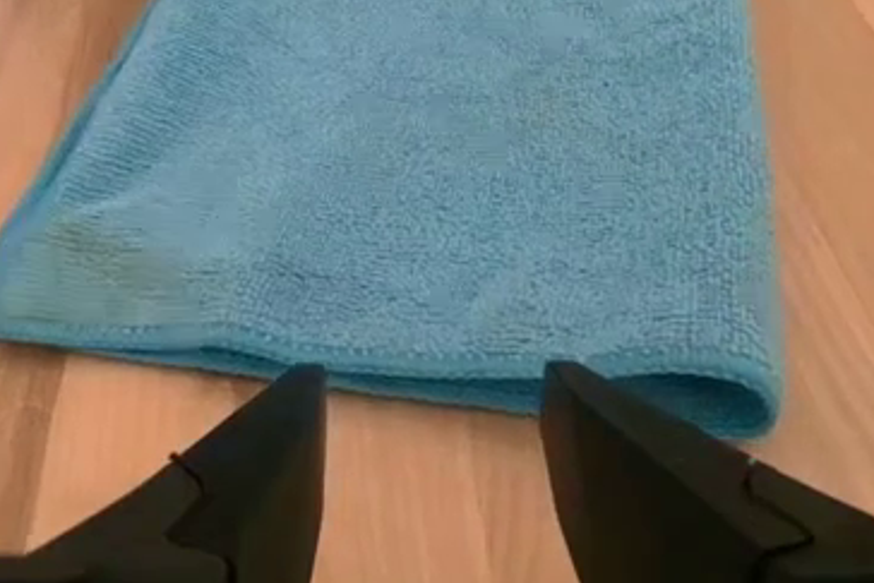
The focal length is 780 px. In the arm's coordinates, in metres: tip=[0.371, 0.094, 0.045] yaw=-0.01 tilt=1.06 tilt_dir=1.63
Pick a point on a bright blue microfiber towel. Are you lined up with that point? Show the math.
Bright blue microfiber towel: pixel (404, 176)
Where the gripper would land if it went straight down: (443, 540)
Offset right in the image ≈ -0.004 m
Offset up in the image ≈ 0.094 m
Image right, in the arm's axes = (cos(yaw), sin(yaw)) = (cos(-0.01), sin(-0.01)) = (1.000, -0.010)
Image up, in the arm's axes = (-sin(yaw), cos(yaw)) = (0.010, 1.000)
Move = offset right × image right + offset up × image up = -0.004 × (1.000, -0.010) + 0.094 × (0.010, 1.000) = (-0.003, 0.094) m
Target = tip + move = (0.371, 0.094) + (-0.003, 0.094) = (0.368, 0.188) m
Distance to move = √((-0.003)² + 0.094²) = 0.094 m
Lined up (within 0.02 m)? 0.094 ≥ 0.02, so no
